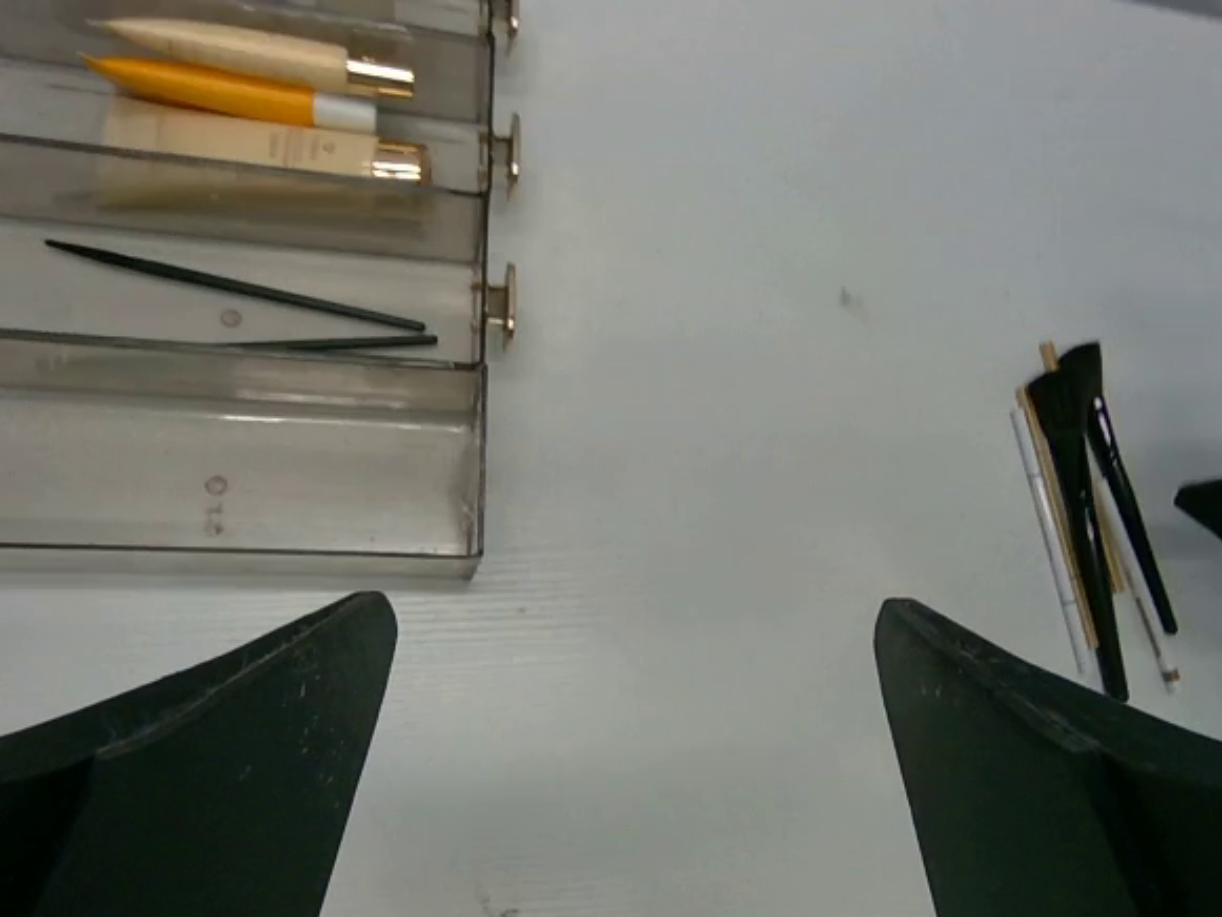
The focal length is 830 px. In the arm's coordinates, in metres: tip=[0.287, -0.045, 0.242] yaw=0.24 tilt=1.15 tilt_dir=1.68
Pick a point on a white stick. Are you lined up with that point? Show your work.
White stick: pixel (1086, 663)
Spot straight below the gripper: (514, 681)
Gap right in the picture ≈ 0.306 m
Gap up in the picture ≈ 0.014 m
Picture right, in the arm's axes = (cos(yaw), sin(yaw)) = (cos(0.24), sin(0.24)) = (0.971, 0.238)
Picture up, in the arm's axes = (-sin(yaw), cos(yaw)) = (-0.238, 0.971)
Move = gap right × picture right + gap up × picture up = 0.306 × (0.971, 0.238) + 0.014 × (-0.238, 0.971) = (0.294, 0.086) m
Goal = tip + move = (0.287, -0.045) + (0.294, 0.086) = (0.581, 0.041) m
Distance to move = √(0.294² + 0.086²) = 0.306 m
Lined up (within 0.02 m)? 0.306 ≥ 0.02, so no
